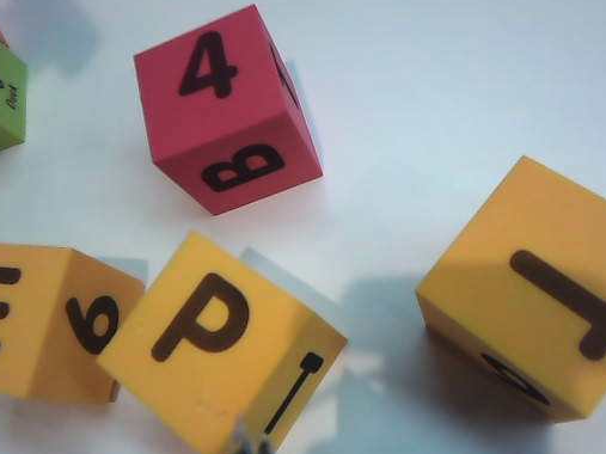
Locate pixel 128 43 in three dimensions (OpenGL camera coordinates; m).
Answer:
(-0.091, 0.095, -0.286)

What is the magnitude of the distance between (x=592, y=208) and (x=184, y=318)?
0.389 ft

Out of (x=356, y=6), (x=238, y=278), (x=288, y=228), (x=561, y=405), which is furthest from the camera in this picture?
(x=356, y=6)

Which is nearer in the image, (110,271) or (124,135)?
(110,271)

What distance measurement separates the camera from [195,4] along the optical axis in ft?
0.93

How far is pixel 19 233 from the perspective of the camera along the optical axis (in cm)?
26.0

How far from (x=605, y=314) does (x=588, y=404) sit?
0.87 inches

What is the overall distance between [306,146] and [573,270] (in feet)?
0.34

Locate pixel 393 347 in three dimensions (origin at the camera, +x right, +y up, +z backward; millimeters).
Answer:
(33, -43, -194)

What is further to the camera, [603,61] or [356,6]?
[356,6]

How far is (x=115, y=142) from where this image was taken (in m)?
0.26

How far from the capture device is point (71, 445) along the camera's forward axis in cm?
21.4

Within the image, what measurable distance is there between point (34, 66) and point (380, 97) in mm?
194

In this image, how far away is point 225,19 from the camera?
0.670 feet

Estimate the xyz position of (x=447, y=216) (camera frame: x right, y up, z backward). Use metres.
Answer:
(0.055, 0.004, -0.206)

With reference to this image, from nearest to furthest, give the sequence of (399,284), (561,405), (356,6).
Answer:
(561,405)
(399,284)
(356,6)

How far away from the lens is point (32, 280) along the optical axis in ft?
0.61

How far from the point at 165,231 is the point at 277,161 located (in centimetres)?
6.5

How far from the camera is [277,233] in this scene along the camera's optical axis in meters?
0.22

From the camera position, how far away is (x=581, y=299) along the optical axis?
0.14 m

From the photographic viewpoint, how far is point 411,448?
0.591ft

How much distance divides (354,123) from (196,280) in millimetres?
104

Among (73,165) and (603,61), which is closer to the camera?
(603,61)
